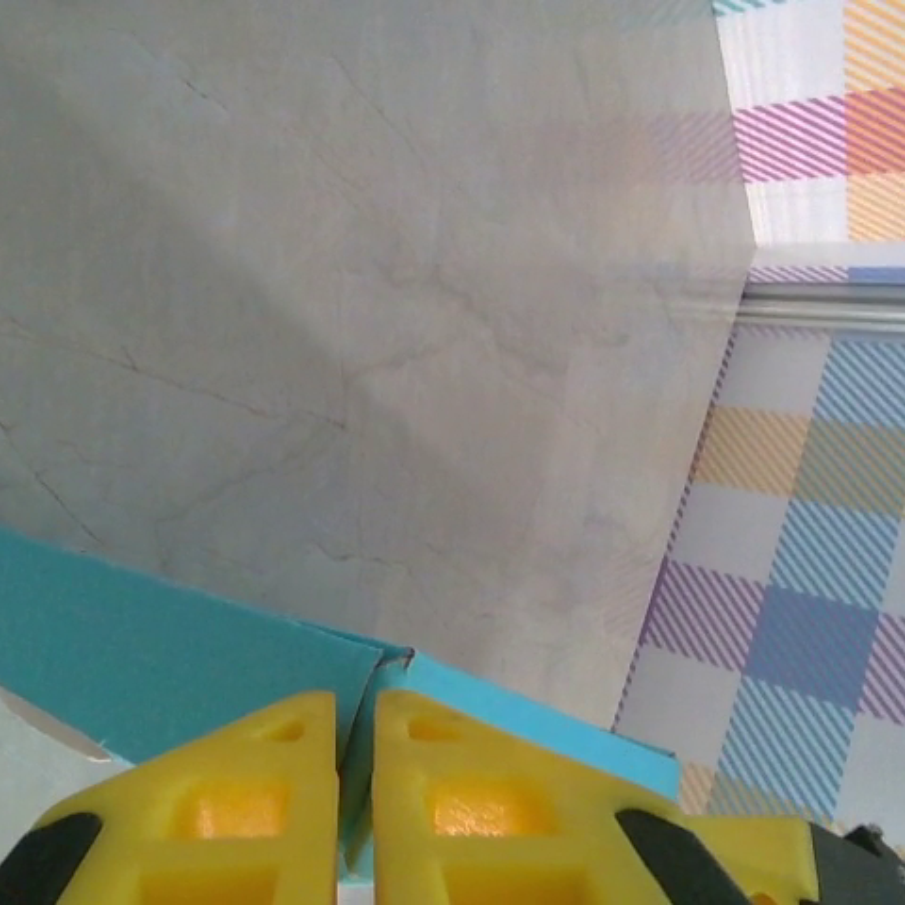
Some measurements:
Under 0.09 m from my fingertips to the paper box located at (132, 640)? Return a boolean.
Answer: true
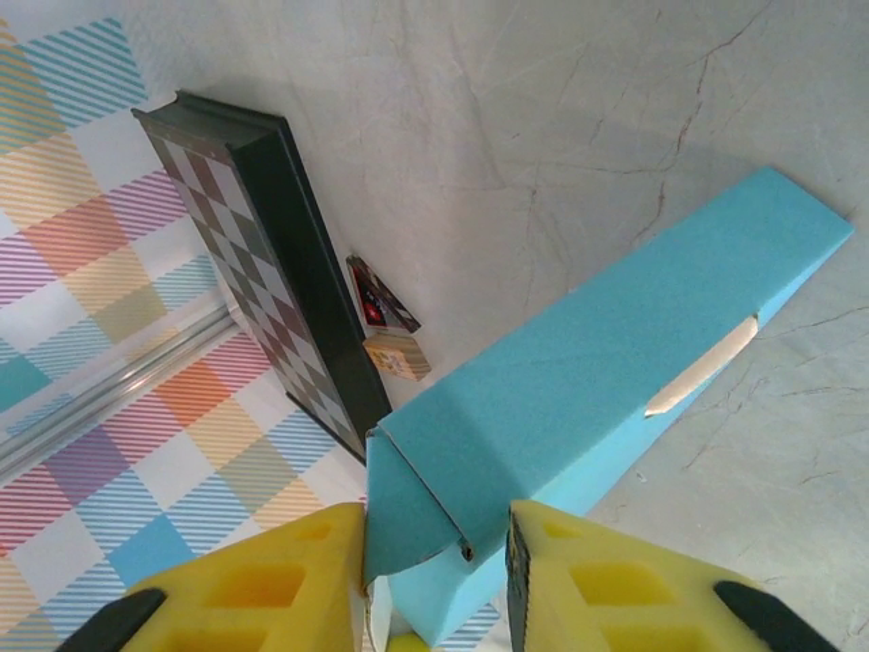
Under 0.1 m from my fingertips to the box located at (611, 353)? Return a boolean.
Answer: true
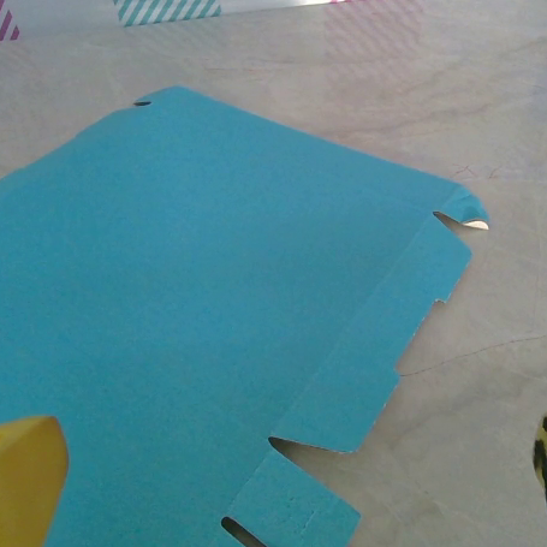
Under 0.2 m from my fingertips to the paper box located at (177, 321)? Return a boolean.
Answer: true
